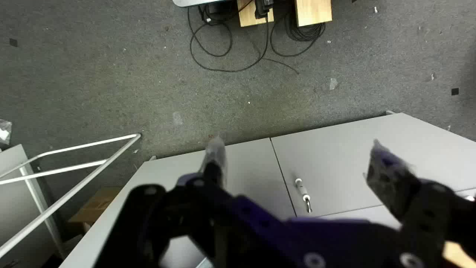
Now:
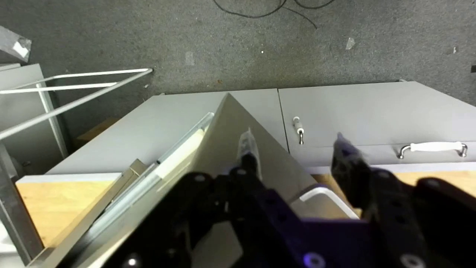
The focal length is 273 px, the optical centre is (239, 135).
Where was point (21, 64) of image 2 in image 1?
[3, 149]
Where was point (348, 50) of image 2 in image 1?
[332, 90]
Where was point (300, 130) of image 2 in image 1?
[306, 197]
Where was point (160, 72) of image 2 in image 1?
[148, 135]
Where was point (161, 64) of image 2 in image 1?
[149, 127]
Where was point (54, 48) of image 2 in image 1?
[36, 127]
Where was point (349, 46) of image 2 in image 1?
[332, 86]
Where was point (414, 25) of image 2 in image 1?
[390, 60]
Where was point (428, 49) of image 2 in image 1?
[407, 79]
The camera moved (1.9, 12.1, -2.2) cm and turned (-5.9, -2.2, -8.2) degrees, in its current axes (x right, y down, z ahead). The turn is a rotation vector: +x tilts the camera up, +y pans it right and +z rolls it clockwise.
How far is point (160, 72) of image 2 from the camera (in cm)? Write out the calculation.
Match in image 1: (148, 135)
Lens distortion: small
With the camera's turn undone = (148, 135) rotated by (5.9, 2.2, 8.2) degrees = (162, 95)
Disparity in y = 95 - 72 = 23 px
Pixels from centre = 95 - 135 = -40 px
Depth = (focal length · move down - pixels from centre · move ahead) / disparity = (273 · 12.1 - (-40) · (-2.2)) / 23 = (3303.3 - 88) / 23 = 3215.3 / 23 = 139.8 cm
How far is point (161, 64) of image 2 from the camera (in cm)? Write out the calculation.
Match in image 1: (149, 127)
Lens distortion: small
With the camera's turn undone = (149, 127) rotated by (5.9, 2.2, 8.2) degrees = (164, 87)
Disparity in y = 87 - 64 = 23 px
Pixels from centre = 87 - 135 = -48 px
Depth = (focal length · move down - pixels from centre · move ahead) / disparity = (273 · 12.1 - (-48) · (-2.2)) / 23 = (3303.3 - 105.6) / 23 = 3197.7 / 23 = 139.0 cm
